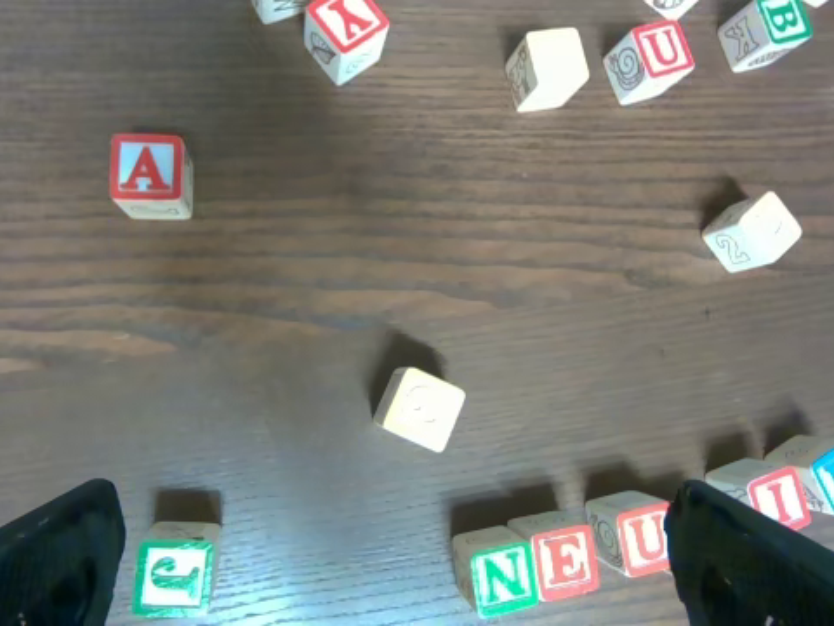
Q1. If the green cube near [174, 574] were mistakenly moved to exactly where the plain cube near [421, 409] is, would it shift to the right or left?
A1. Right.

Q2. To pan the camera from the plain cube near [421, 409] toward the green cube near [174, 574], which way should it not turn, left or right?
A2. Right.

